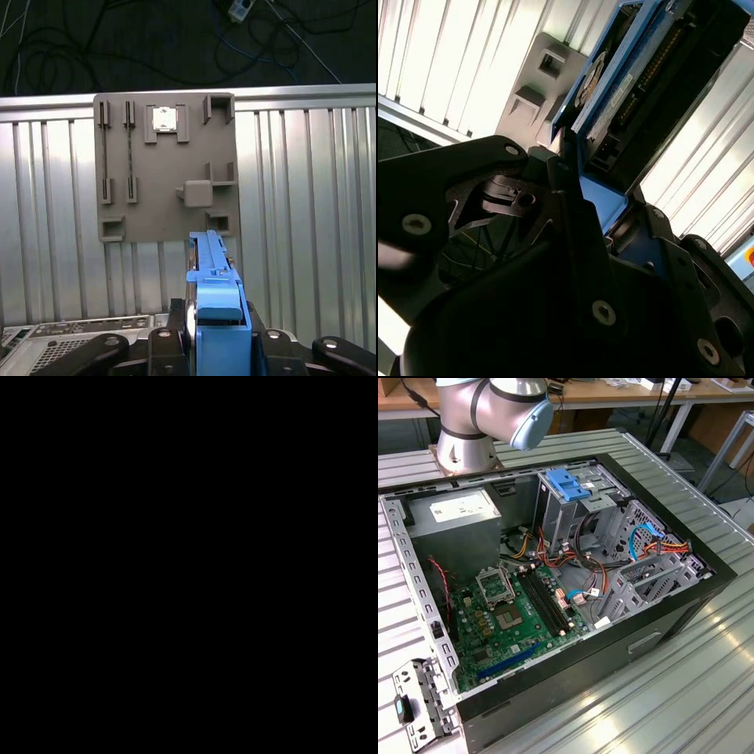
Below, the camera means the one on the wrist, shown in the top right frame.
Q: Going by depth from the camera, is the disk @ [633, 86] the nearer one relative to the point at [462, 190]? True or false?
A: False
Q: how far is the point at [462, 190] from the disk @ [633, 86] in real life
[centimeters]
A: 7.7 cm
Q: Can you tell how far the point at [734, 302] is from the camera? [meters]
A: 0.102 m
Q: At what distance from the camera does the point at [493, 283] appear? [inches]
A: 2.8 in
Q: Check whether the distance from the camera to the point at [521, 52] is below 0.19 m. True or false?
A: False
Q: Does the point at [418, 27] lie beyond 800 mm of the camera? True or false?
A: False
